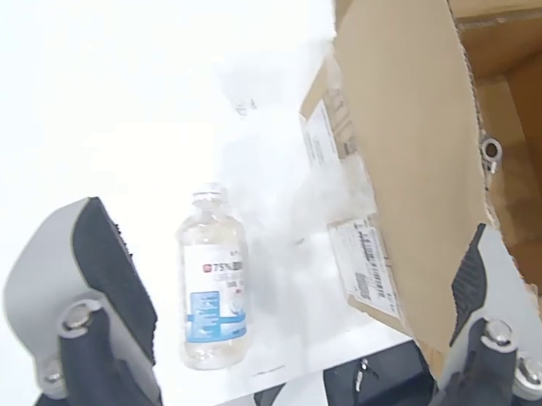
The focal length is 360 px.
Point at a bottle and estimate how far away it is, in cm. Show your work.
Pixel: (213, 255)
Endpoints: (180, 278), (244, 274)
Size in the image = √((244 − 180)² + (278 − 274)²) = 64 px
Actual size ≈ 6.2 cm
Depth = focal length × actual size ÷ size in the image = 360 × 6.2 ÷ 64 = 34.9 cm
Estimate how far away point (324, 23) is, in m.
0.444
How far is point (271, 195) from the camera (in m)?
0.414
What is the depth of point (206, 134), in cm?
40.6
